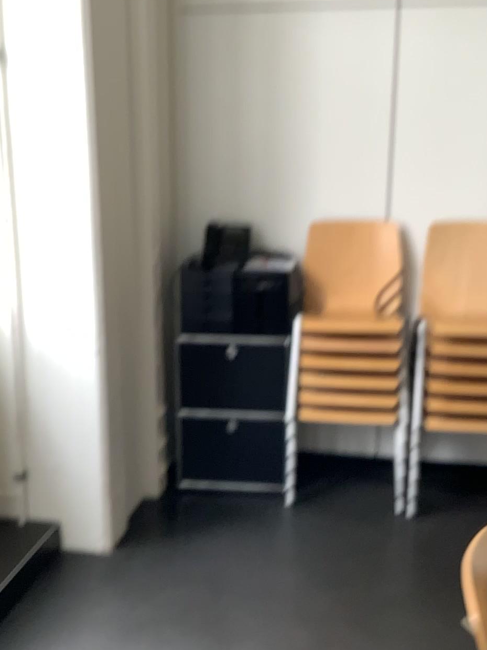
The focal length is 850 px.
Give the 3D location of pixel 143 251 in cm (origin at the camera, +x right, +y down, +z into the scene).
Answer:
(-42, -30, 351)

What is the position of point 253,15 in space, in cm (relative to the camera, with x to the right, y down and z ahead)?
(4, -138, 383)

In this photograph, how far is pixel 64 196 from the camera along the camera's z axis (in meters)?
3.03

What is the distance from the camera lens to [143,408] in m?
3.58

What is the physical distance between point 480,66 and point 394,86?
1.21 feet

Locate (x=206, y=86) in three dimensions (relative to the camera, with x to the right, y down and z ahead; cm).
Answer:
(-17, -110, 395)

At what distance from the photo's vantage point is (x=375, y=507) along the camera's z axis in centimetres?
362

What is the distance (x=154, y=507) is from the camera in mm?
3658

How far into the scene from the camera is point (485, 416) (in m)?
3.67

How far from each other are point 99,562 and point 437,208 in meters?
2.13

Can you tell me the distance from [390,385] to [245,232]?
1.05 metres

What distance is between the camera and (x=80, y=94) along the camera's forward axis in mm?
2952

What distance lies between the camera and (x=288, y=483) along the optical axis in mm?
3760

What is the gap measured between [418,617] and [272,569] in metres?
0.56

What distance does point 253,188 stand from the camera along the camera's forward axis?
401 cm

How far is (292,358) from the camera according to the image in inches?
144

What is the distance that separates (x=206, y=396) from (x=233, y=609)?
1189 millimetres

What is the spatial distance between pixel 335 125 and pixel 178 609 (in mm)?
2216
